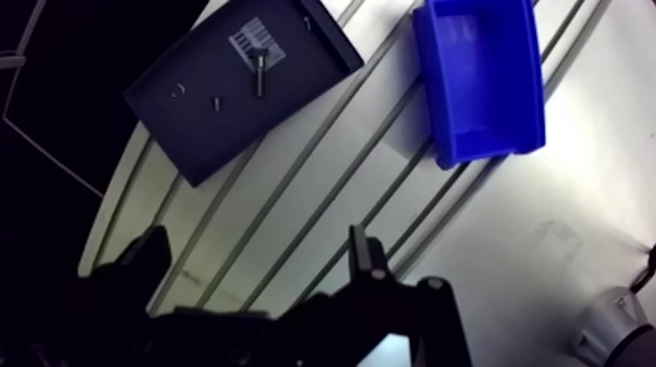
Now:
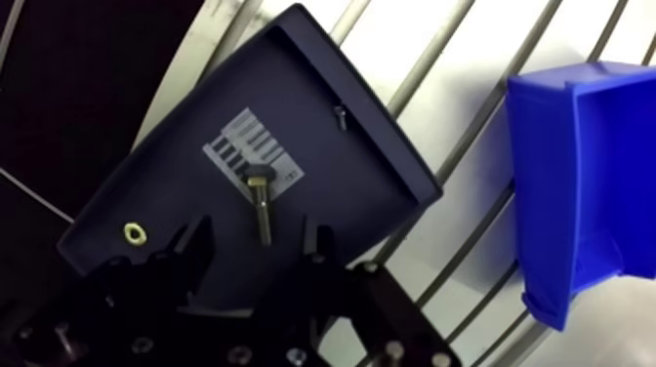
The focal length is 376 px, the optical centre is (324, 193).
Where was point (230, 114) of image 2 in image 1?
[247, 19]
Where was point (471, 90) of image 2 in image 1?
[389, 16]
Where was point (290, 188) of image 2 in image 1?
[277, 64]
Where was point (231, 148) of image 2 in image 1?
[245, 39]
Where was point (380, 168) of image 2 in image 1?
[330, 54]
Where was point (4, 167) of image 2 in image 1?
[22, 126]
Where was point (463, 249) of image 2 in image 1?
[390, 121]
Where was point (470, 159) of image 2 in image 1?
[389, 56]
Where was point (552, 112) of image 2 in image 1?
[426, 14]
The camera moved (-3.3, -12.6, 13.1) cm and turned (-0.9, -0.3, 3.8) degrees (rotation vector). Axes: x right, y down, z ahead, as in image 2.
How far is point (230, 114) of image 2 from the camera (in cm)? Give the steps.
In image 1: (247, 19)
Lens distortion: too large to triangulate
Depth ≈ 19.9 cm
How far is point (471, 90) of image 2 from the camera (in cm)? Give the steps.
In image 1: (389, 16)
Lens distortion: too large to triangulate
Depth ≈ 20.5 cm
